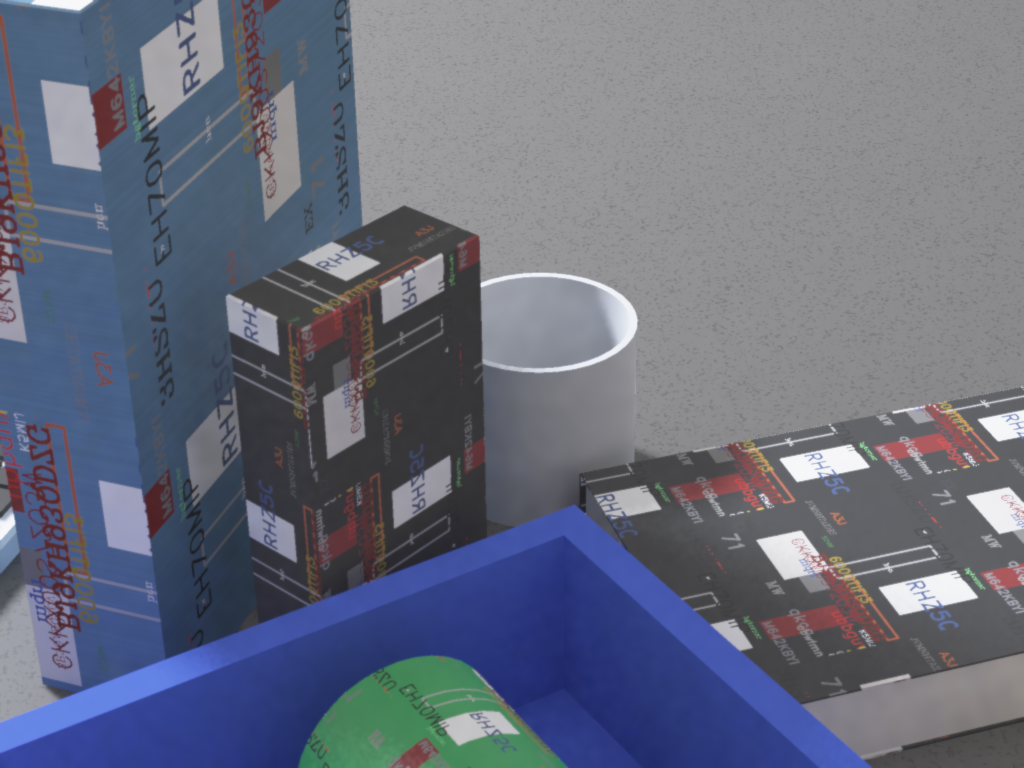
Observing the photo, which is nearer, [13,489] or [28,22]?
[28,22]

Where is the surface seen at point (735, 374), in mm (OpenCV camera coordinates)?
(106, -4, 985)

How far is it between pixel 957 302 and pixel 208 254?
0.444 metres

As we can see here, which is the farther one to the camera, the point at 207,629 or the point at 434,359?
the point at 207,629

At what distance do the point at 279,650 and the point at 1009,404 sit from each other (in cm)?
36.0

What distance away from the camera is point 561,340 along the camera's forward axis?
0.924 m

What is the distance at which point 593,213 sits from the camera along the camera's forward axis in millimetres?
1127

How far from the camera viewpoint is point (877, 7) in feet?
4.492

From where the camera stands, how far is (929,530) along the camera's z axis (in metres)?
0.819

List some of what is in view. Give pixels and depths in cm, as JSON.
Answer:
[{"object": "box", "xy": [361, 408], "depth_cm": 71.7}]

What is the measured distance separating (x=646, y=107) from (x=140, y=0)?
0.609 metres

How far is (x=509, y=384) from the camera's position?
0.847 m

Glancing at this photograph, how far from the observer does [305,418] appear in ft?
2.290

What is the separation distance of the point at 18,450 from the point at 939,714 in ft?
1.136

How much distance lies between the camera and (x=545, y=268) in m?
1.075

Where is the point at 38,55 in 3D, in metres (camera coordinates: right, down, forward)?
(-0.147, -0.102, 0.648)

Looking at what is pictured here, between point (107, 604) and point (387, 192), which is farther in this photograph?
point (387, 192)

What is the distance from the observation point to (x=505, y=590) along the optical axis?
749 millimetres
